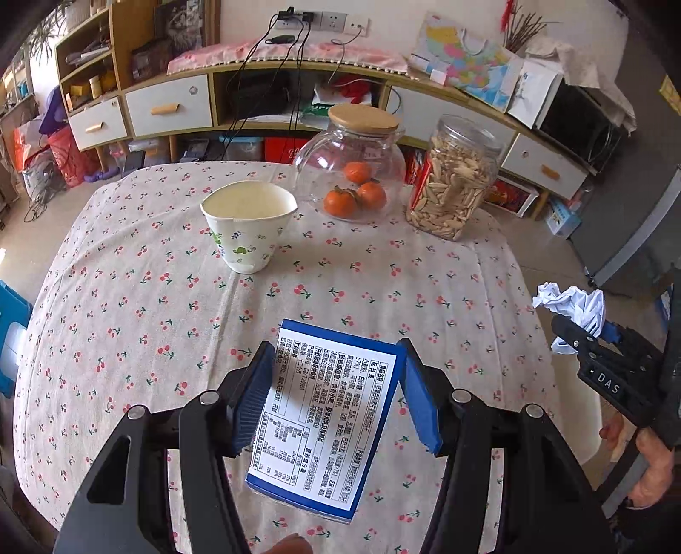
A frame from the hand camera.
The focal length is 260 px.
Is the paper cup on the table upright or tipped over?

The paper cup is standing upright.

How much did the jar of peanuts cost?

Can't tell from the photo.

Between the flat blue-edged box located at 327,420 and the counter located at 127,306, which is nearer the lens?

The flat blue-edged box.

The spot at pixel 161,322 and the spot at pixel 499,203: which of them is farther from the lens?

The spot at pixel 499,203.

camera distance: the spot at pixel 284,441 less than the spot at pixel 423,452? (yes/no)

Yes.

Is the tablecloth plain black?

No, it is a pale cloth with a small red and green pattern.

